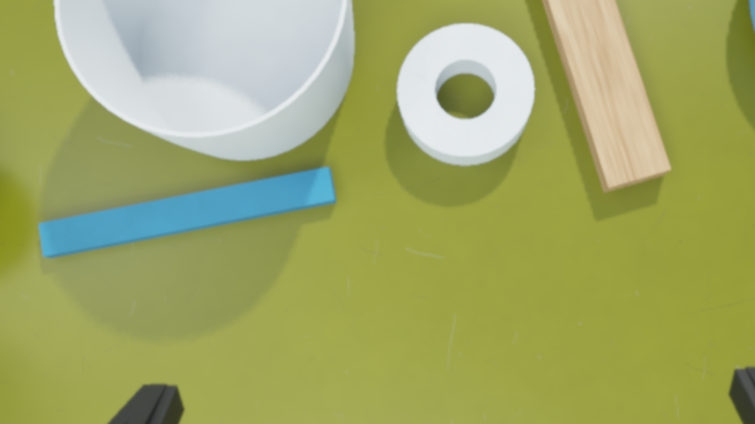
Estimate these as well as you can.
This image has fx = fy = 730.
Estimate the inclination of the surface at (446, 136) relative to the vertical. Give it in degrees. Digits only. 90
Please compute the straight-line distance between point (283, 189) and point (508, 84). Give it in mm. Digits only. 129
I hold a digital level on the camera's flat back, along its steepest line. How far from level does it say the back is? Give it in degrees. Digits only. 12
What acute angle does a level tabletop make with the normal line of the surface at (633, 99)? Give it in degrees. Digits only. 90
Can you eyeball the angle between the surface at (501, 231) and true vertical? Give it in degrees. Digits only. 90
